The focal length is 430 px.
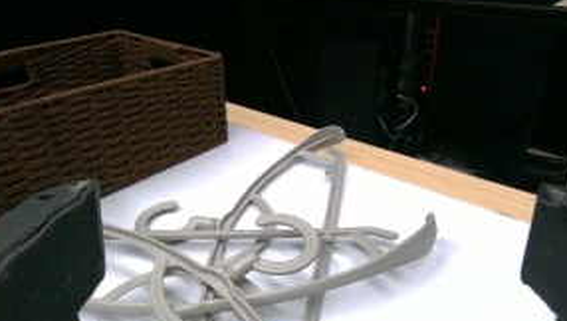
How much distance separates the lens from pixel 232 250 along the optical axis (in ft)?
1.273

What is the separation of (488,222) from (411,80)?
57.92 inches

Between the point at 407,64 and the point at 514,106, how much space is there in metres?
0.474

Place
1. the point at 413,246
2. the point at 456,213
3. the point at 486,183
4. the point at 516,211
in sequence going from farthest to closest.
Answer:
the point at 486,183
the point at 516,211
the point at 456,213
the point at 413,246

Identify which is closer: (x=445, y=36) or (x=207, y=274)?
(x=207, y=274)

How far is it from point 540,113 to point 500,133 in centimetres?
18.3

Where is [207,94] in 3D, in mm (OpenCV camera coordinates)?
(-96, -83, 538)

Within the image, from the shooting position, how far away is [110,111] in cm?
44.5

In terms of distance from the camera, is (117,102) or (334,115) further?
(334,115)

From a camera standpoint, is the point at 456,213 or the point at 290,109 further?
the point at 290,109

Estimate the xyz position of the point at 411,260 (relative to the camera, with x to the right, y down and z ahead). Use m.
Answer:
(0.102, 0.080, 0.348)

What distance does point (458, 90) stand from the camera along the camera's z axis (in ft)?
5.397

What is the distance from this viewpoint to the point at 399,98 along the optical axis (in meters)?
1.806

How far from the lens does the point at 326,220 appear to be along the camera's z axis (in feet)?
1.375

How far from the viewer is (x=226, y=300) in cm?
29.9

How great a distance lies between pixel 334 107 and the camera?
162.3 centimetres

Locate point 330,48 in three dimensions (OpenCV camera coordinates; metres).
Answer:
(0.162, -0.394, 1.521)

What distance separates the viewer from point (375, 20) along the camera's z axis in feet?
4.672

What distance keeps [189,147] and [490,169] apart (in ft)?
4.485

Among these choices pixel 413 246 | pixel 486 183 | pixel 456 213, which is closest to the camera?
pixel 413 246

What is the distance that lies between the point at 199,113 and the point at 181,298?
0.851ft

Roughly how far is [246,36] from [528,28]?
0.880 m

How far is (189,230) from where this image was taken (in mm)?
401
